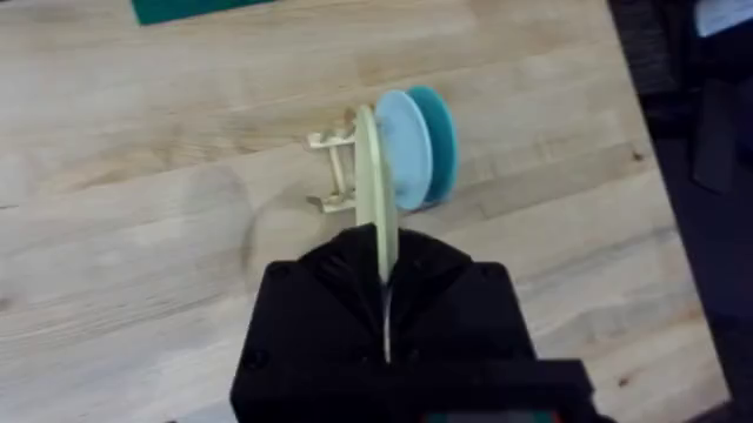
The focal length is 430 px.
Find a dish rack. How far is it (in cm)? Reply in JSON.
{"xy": [338, 167], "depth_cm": 45.9}
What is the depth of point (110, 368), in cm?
39.4
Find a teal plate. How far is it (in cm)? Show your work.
Position in the image: (438, 132)
Edges: (427, 86), (444, 199)
Size in pixels = sqrt((444 - 427)^2 + (199 - 86)^2) = 114 px
Actual size ≈ 10.5 cm
Depth = focal length * actual size / size in pixels = 430 * 10.5 / 114 = 39.6 cm
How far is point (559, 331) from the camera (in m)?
0.511
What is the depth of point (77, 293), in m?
0.394
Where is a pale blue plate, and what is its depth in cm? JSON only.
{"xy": [406, 149], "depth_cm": 41.0}
